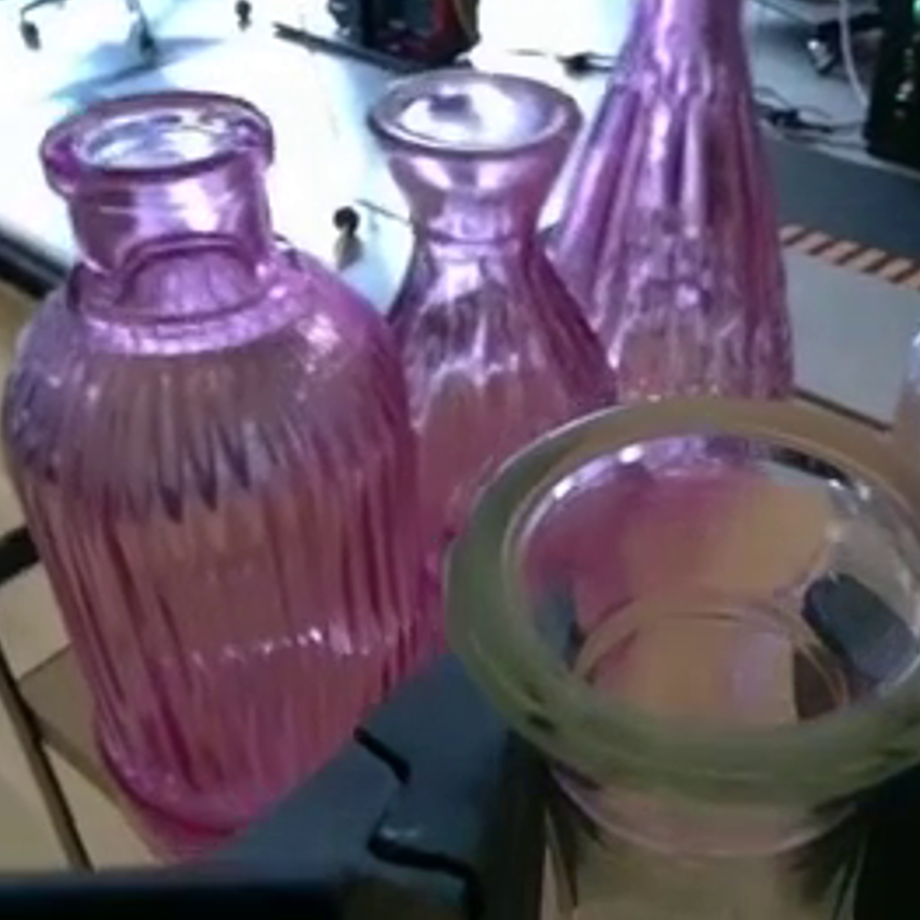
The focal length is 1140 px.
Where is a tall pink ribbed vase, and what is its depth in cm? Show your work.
Location: (211, 446)
Edge pixels: (25, 518), (404, 394)
Apparent size = √((404 - 25)² + (518 - 394)²) = 399 px
True size ≈ 5.7 cm
Distance from the camera = focal length · true size / apparent size = 1140 · 5.7 / 399 = 16.3 cm
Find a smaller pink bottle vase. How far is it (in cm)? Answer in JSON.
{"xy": [473, 131], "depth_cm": 19.1}
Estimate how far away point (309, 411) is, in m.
0.158
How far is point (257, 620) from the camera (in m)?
0.166
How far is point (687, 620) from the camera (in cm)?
9.5
